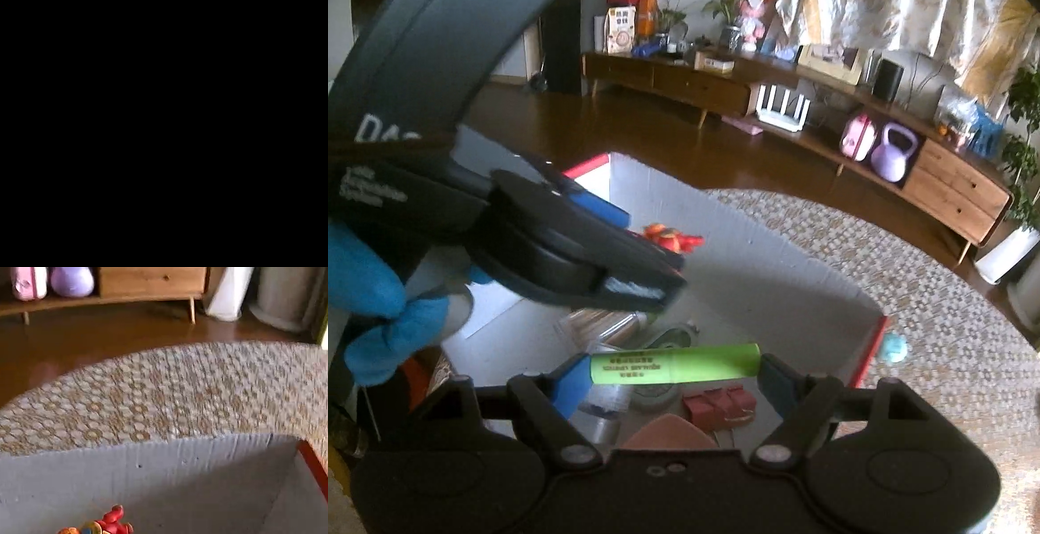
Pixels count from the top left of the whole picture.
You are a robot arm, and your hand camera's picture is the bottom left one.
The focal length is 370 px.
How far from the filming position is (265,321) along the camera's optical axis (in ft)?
6.350

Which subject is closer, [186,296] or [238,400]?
[238,400]

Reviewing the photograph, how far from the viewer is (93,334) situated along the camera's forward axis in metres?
1.601

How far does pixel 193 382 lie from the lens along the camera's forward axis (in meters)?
0.475

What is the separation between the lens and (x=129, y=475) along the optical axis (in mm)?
221

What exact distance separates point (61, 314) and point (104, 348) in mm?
387

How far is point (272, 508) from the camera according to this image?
28.0cm

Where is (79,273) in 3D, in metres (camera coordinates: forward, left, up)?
(1.438, 0.325, 0.540)

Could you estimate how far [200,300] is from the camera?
1.890 m

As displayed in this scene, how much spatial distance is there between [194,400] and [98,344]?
116.8cm

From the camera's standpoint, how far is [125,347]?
1545 mm

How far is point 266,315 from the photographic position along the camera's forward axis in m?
1.932

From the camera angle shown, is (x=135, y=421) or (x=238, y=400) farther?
(x=238, y=400)

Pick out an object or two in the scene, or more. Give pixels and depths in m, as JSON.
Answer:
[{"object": "patterned rug", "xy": [184, 387], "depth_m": 0.463}, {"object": "open cardboard box", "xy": [86, 480], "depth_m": 0.214}]

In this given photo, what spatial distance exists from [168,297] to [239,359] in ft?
3.896

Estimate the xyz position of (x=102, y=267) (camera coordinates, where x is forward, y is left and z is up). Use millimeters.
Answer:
(1456, 231, 565)

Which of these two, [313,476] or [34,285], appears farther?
[34,285]

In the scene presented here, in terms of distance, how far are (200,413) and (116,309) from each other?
4.921ft
